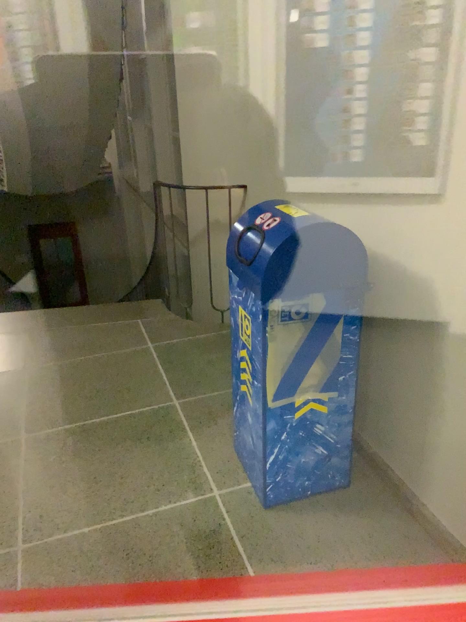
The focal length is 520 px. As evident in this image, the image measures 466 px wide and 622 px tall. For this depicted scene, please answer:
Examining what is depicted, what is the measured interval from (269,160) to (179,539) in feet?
4.56

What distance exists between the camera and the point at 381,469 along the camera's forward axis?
6.90 ft

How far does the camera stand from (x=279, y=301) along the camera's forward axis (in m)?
1.65

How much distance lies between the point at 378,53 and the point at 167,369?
1.39 m

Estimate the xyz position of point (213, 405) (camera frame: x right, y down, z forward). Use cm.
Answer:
(-3, 19, 97)

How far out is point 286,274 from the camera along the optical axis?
112 centimetres

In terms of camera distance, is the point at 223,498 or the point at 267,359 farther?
the point at 223,498

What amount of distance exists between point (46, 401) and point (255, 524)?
129 cm

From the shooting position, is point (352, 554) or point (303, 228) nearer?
point (303, 228)

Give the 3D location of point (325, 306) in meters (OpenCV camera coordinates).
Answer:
(0.31, 0.01, 1.70)

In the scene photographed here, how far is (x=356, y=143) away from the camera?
1926 millimetres

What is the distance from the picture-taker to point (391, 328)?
75.5 inches

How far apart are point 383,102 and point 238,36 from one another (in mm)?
1526

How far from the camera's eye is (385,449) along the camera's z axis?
2.07 m

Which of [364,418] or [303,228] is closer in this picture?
[303,228]

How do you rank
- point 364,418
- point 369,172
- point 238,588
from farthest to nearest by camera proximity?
point 364,418 → point 369,172 → point 238,588

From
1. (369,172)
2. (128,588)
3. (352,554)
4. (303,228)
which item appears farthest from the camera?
(369,172)

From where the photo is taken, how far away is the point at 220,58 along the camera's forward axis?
321cm

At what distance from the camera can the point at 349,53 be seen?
1.88 m

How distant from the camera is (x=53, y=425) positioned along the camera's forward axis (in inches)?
95.1

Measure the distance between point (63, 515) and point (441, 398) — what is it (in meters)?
1.40

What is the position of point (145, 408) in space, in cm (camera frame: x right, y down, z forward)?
(-17, 20, 99)

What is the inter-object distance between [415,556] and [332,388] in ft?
2.17
